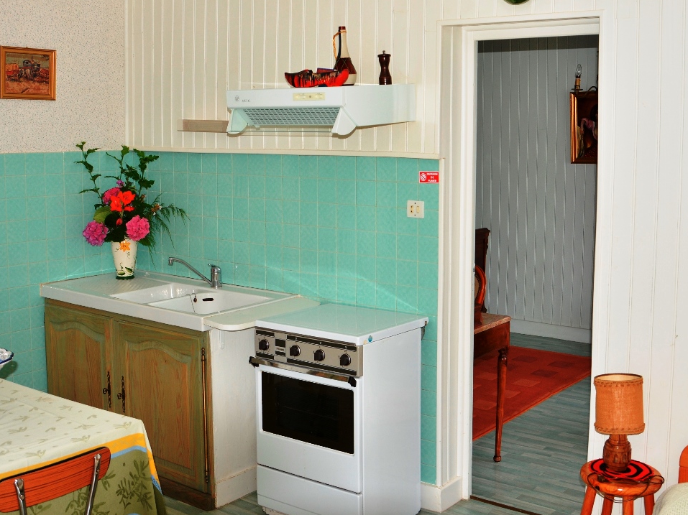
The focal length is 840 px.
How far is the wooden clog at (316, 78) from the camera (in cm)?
338.7
